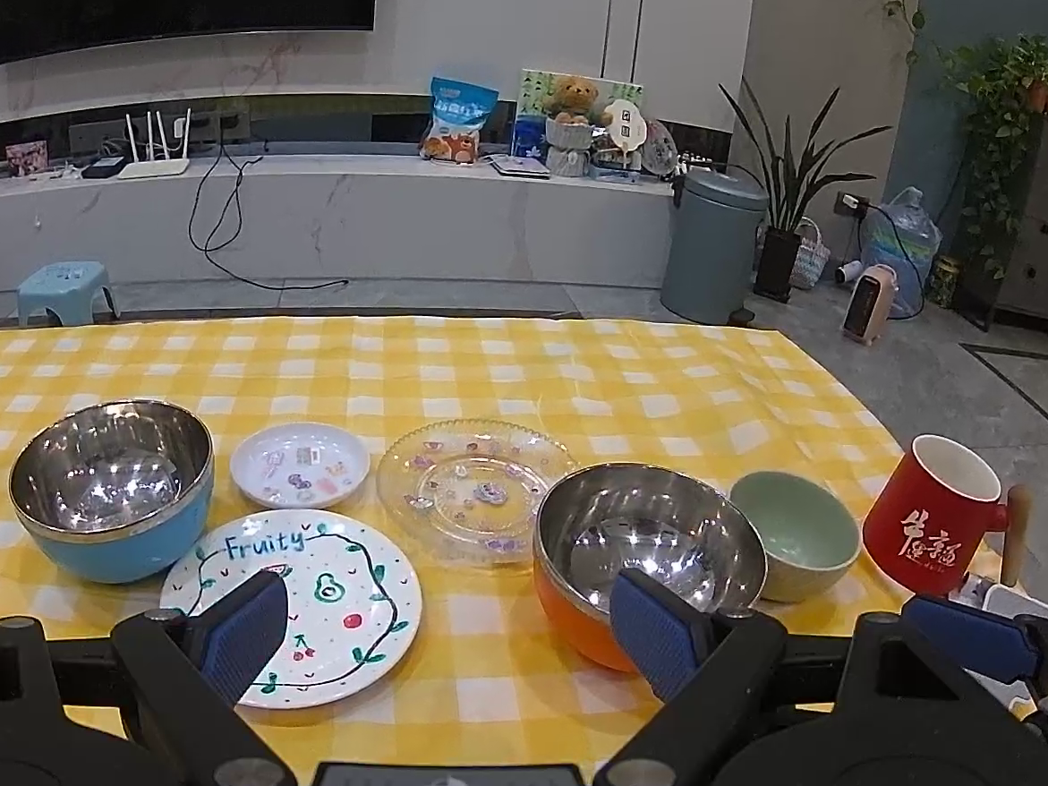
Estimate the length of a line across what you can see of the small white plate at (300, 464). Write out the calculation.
True size ≈ 10.2 cm
Opposite edges: (230, 465), (370, 465)
Size in the image = 370 − 230 = 140 px
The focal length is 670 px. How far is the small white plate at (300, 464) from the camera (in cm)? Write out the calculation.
Depth = focal length × true size / size in the image = 670 × 10.2 / 140 = 48.8 cm
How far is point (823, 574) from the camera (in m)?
0.35
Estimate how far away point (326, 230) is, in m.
1.80
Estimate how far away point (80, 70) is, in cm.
163.2
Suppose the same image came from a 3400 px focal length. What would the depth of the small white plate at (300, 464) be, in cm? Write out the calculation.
Depth = focal length × true size / size in the image = 3400 × 10.2 / 140 = 247.7 cm
